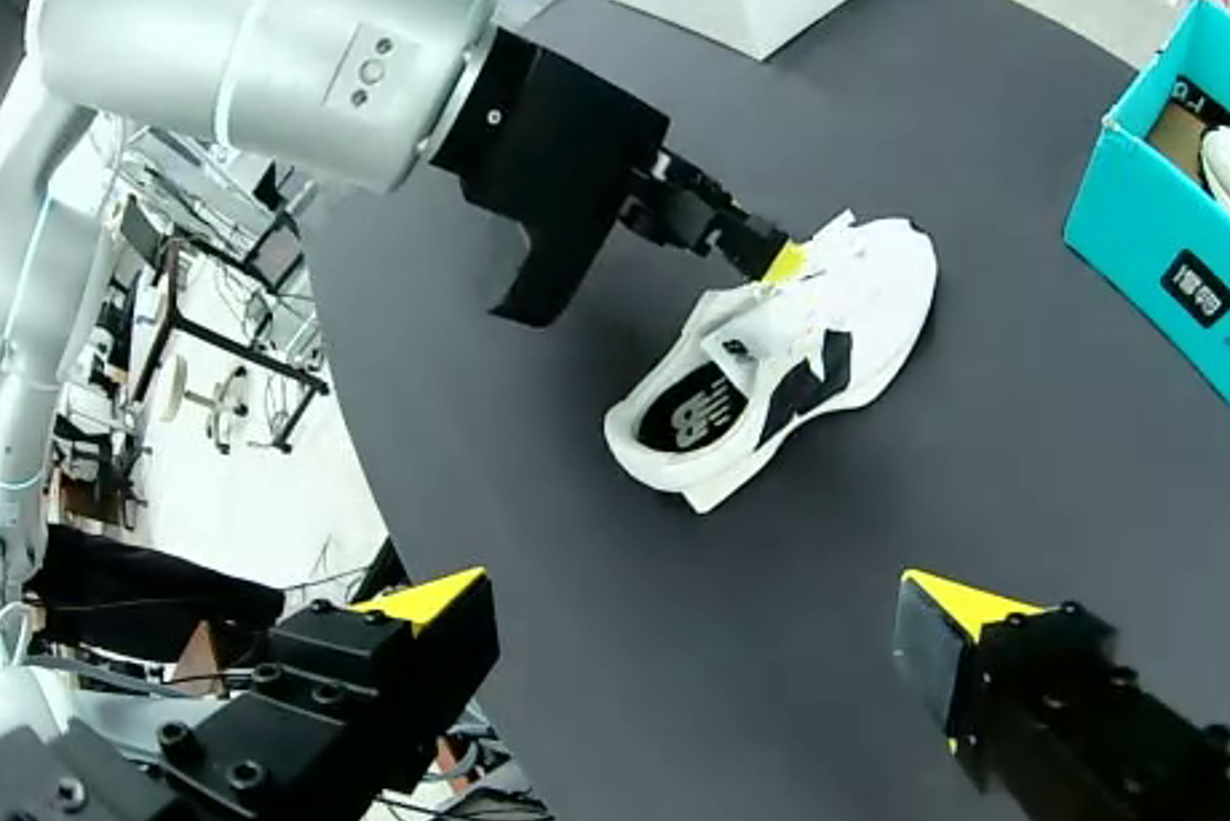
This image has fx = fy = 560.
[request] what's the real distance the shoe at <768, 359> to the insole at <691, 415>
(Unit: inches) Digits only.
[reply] 3.1
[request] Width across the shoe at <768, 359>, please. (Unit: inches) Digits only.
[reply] 4.4
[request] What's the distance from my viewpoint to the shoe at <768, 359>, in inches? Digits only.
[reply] 15.2
